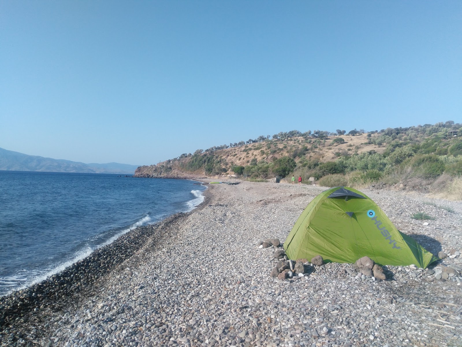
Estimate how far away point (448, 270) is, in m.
6.21
